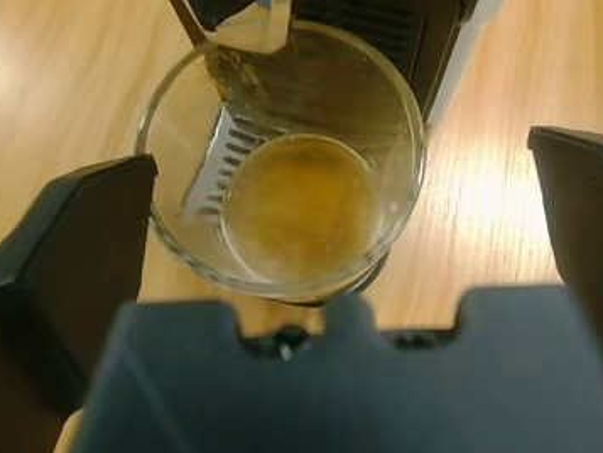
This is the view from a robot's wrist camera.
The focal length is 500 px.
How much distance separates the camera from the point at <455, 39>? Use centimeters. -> 13.7 centimeters
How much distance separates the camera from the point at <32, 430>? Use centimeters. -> 8.5 centimeters
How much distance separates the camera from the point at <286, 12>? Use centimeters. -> 8.9 centimeters
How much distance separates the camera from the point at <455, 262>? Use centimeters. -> 22.1 centimeters
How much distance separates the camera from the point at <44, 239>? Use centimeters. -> 8.3 centimeters
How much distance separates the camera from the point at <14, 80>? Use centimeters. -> 25.7 centimeters
